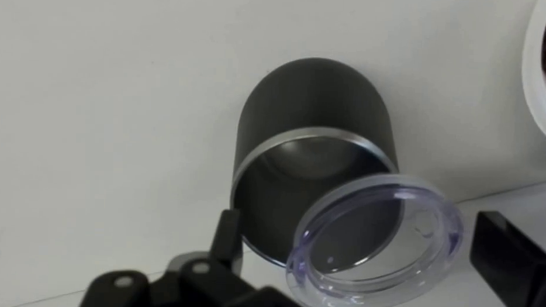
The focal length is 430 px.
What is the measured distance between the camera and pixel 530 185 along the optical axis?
0.31m

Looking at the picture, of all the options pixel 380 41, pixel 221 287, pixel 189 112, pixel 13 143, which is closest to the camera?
pixel 221 287

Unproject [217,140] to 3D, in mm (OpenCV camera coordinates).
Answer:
(-40, -9, 308)

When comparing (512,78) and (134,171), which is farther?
(134,171)

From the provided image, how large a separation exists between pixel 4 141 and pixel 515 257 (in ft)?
1.10

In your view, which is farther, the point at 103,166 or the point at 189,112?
the point at 103,166

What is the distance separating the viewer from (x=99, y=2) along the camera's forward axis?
26.5 centimetres

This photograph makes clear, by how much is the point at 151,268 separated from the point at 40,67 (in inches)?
7.49

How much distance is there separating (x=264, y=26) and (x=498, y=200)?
8.34 inches

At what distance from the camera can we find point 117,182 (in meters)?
0.33

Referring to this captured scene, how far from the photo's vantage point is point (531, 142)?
11.58 inches

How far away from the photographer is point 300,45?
27.0 cm

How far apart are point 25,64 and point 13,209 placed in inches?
5.35

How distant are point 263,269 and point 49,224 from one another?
18.5 cm

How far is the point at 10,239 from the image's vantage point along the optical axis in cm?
37.4

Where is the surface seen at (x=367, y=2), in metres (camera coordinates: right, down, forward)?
(0.055, -0.088, 0.255)

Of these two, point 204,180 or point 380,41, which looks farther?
point 204,180

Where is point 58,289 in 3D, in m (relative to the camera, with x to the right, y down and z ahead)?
(-0.205, 0.130, 0.404)

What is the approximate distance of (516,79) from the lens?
0.27 m

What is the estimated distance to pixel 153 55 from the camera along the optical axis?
0.28 meters

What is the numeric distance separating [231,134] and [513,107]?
189 millimetres

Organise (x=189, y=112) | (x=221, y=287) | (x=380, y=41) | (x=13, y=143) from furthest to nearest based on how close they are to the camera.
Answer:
(x=13, y=143), (x=189, y=112), (x=380, y=41), (x=221, y=287)

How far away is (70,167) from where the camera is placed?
32.9 cm
